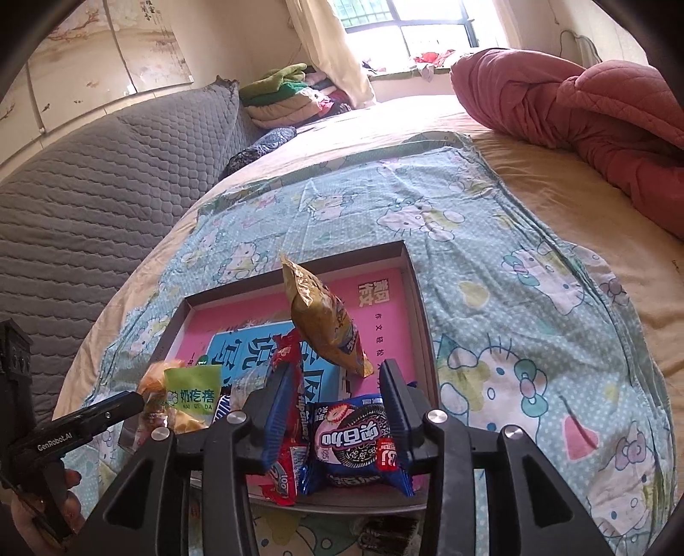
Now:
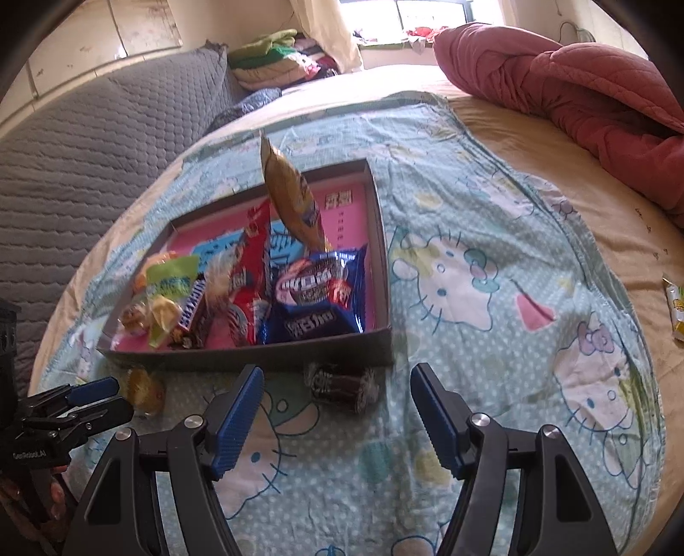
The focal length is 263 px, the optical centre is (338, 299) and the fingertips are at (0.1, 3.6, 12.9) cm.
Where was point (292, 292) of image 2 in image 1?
[335, 448]
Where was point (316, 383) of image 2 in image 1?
[364, 540]
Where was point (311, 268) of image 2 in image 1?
[354, 418]
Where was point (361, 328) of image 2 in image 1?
[409, 488]
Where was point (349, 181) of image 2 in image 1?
[384, 267]
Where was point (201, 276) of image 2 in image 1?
[225, 392]
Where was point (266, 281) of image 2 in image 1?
[302, 426]
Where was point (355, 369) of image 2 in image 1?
[403, 525]
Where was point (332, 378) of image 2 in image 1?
[380, 537]
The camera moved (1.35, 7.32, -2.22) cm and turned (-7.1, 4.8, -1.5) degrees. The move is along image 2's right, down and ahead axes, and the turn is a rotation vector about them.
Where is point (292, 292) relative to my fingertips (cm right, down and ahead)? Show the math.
In image 1: (335, 448)
Lens distortion: too large to triangulate
Depth by eye ~ 16.5 cm
Right of the camera = (x - centre x) * depth / focal length = (292 - 338) * 16.5 / 263 = -2.9 cm
Down from the camera = (y - centre y) * depth / focal length = (292 - 299) * 16.5 / 263 = -0.4 cm
Offset = (right, down, depth) - fingertips = (-2.9, -0.4, 16.5) - (0.1, 3.6, 12.9) = (-3.0, -4.0, 3.6) cm
If I closed now, would that point be between the fingertips? no
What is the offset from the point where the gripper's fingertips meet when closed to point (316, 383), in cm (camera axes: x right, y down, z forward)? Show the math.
In image 1: (364, 540)
Lens distortion: too large to triangulate
Depth by eye ~ 13.6 cm
Right of the camera ~ -1.2 cm
Down from the camera ~ 4.5 cm
Offset = (right, down, depth) - fingertips = (-1.2, 4.5, 13.6) - (0.1, 3.6, 12.9) = (-1.3, 0.9, 0.7) cm
If I closed now, would that point be between the fingertips? maybe
